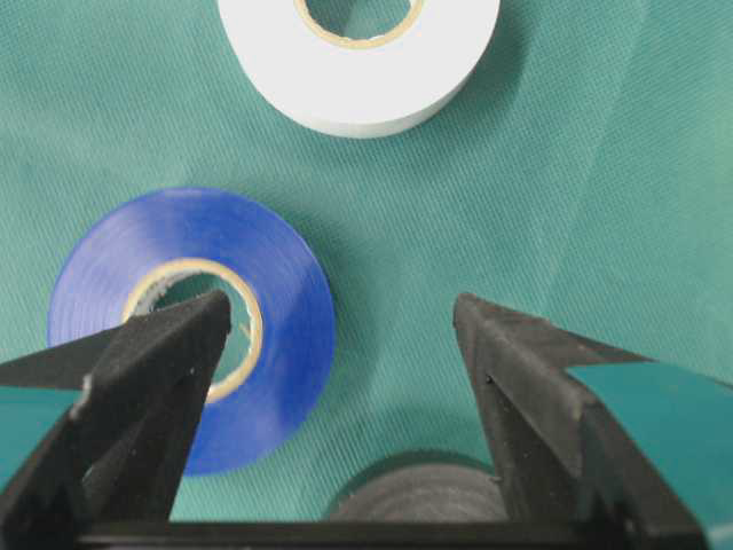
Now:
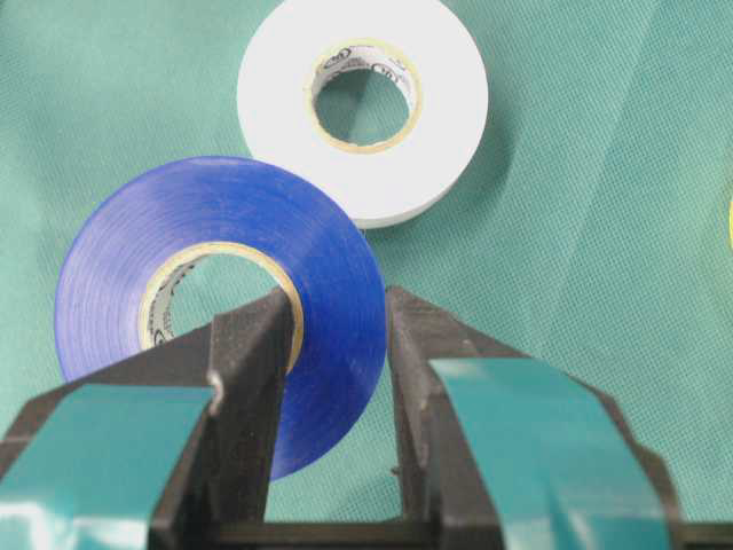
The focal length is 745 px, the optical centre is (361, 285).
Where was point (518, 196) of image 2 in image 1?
[531, 104]
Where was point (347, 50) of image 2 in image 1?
out of view
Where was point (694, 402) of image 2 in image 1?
[719, 333]
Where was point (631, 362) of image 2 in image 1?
[652, 289]
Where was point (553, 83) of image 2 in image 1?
out of view
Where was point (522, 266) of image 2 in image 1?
[535, 182]
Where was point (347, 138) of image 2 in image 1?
[341, 35]
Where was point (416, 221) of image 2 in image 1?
[418, 131]
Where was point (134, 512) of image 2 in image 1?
moved
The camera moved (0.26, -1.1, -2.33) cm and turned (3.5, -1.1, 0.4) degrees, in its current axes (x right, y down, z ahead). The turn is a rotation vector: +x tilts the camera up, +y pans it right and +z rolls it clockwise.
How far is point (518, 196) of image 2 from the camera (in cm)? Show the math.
Match in image 1: (531, 104)
Lens distortion: small
Without the rotation = (531, 104) rotated by (-3.5, 1.1, -0.4) degrees = (543, 150)
Disparity in y = 150 − 196 = -46 px
Pixels from centre = 150 − 285 = -135 px
Depth = (focal length × move down − pixels from centre × move ahead) ÷ disparity = (745 × (-1.1) − (-135) × (-2.33)) ÷ (-46) = (-819.5 − 314.55) ÷ (-46) = -1134.05 ÷ (-46) = 24.7 cm
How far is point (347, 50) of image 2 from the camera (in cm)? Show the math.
Match in image 1: out of view, so can't triangulate
Depth ≈ 23.1 cm
